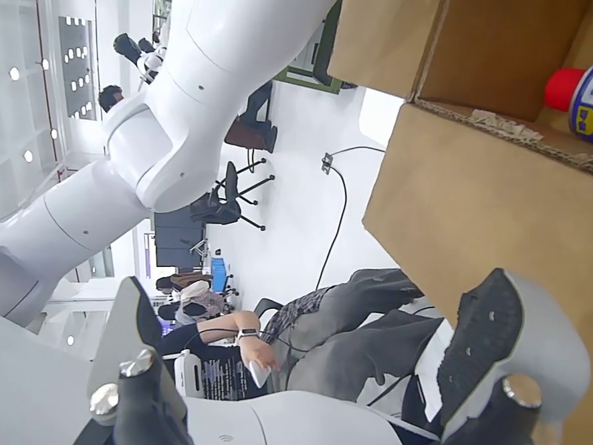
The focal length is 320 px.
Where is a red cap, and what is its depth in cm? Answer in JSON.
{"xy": [559, 92], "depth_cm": 24.1}
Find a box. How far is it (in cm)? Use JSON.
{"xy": [455, 21], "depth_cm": 23.6}
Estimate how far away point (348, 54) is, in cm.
31.7
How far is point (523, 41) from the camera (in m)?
0.263
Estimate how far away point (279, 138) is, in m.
3.109
